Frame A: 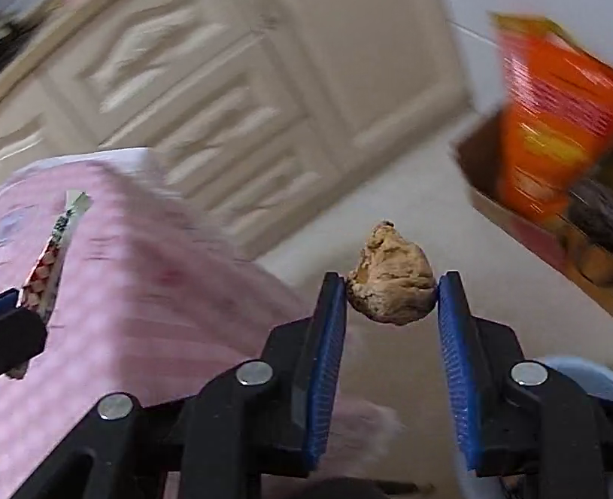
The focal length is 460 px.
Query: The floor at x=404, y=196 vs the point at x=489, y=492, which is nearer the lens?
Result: the point at x=489, y=492
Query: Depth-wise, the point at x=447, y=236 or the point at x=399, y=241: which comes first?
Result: the point at x=399, y=241
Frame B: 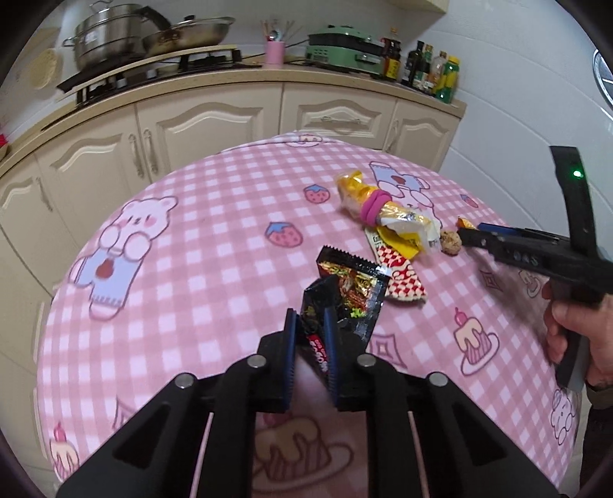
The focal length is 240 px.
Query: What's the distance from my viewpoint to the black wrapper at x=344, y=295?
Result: 0.132 metres
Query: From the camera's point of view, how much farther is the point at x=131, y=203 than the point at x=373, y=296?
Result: 0.058 metres
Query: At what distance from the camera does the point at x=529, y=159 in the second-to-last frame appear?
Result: 0.774 metres
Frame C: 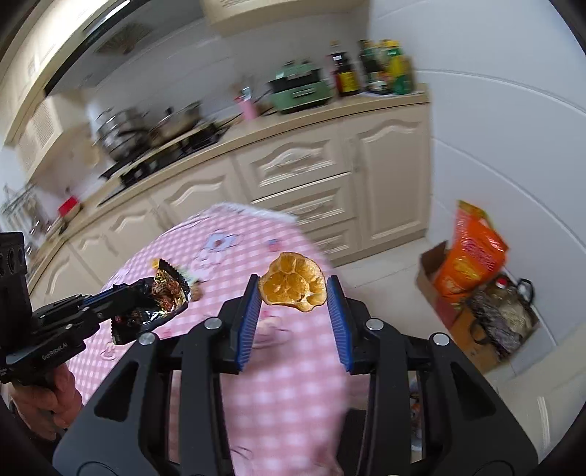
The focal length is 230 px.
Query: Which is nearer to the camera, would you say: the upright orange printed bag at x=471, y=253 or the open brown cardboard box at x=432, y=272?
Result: the upright orange printed bag
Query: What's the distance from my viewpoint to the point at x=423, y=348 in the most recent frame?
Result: 0.069 metres
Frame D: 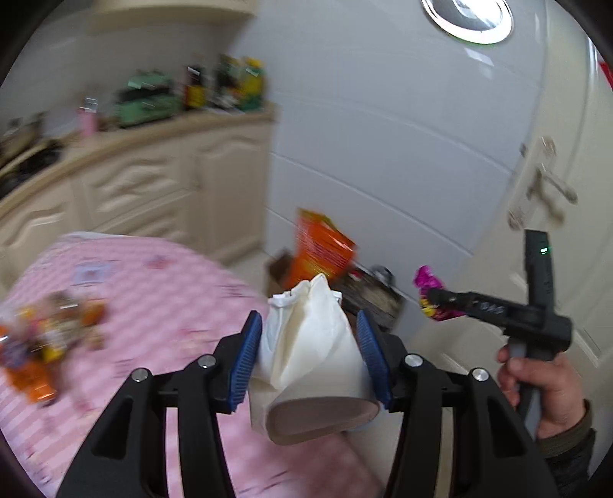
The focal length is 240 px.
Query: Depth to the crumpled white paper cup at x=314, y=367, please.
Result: 0.081 metres
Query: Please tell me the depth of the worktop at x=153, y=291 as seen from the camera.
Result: 0.238 metres
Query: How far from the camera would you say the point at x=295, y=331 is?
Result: 0.096 metres
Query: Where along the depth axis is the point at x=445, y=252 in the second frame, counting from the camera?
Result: 0.198 metres
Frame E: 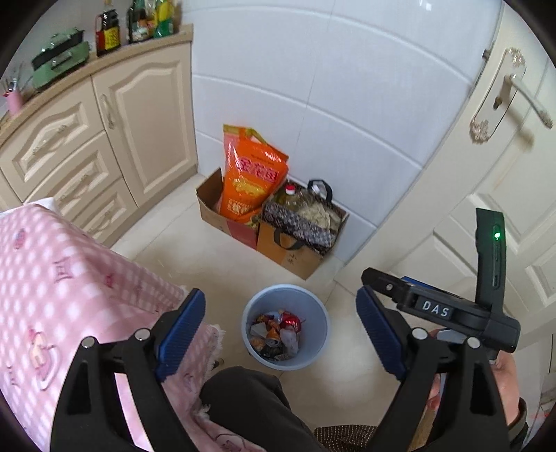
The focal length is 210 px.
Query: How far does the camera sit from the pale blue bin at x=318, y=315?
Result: 0.612 metres
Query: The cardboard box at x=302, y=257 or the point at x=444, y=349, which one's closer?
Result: the point at x=444, y=349
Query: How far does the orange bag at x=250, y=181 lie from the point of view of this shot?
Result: 0.797 metres
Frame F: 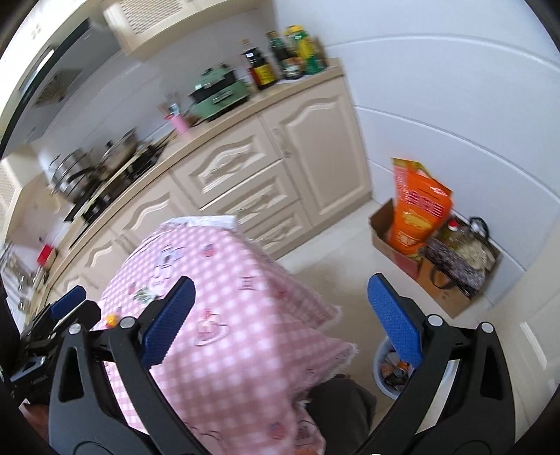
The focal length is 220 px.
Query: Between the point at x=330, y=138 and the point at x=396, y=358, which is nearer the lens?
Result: the point at x=396, y=358
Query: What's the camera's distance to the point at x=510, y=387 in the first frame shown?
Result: 0.077 metres
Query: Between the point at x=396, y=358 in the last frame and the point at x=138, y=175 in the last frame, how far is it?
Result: 1.269 metres
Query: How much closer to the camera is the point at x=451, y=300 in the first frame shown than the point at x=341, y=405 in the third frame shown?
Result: 0.045 metres
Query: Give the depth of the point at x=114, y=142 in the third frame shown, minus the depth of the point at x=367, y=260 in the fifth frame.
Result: 0.118 metres
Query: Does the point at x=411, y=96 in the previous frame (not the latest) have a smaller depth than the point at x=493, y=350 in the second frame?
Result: no
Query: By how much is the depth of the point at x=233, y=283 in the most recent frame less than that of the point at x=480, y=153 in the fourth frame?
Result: 0.213 metres
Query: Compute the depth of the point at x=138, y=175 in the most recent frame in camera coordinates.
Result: 0.781 metres
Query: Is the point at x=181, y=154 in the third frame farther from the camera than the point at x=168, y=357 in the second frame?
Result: yes
